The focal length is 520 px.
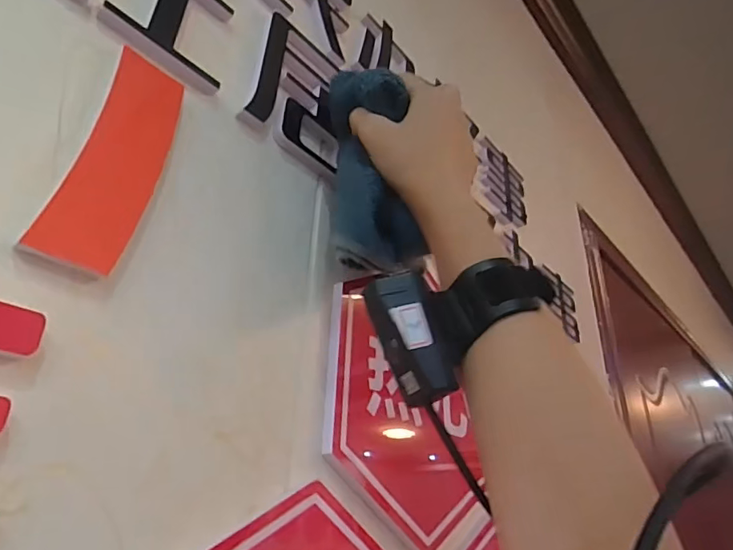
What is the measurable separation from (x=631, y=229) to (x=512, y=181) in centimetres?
105.2

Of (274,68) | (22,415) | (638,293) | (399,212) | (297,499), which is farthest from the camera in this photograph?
(638,293)

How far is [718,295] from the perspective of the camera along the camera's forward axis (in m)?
2.17

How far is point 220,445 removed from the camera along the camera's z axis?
0.30m

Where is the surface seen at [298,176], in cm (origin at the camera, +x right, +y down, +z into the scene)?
(-5.3, -7.7, 40.8)

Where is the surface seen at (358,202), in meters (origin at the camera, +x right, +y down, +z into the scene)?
(-0.005, -0.049, 0.348)

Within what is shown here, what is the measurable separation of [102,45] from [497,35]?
2.841 ft

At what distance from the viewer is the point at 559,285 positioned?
0.78 metres

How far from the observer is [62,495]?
231 mm

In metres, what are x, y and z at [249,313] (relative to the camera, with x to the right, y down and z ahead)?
(-0.076, 0.025, 0.338)

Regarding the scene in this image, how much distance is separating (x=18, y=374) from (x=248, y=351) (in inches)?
4.92

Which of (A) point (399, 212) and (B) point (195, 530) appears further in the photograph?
(A) point (399, 212)

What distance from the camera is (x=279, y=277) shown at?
0.37m

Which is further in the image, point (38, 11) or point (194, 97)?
point (194, 97)

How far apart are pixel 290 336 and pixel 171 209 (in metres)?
0.11

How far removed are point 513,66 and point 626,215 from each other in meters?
0.78

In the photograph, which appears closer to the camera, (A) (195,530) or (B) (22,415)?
(B) (22,415)

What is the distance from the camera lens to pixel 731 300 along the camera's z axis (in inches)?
86.85

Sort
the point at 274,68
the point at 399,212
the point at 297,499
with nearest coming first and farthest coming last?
1. the point at 297,499
2. the point at 399,212
3. the point at 274,68

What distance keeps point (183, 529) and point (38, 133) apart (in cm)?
21.4

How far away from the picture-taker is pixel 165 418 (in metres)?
0.28

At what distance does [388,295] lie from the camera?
28.2 centimetres

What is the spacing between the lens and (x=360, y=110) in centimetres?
38.1
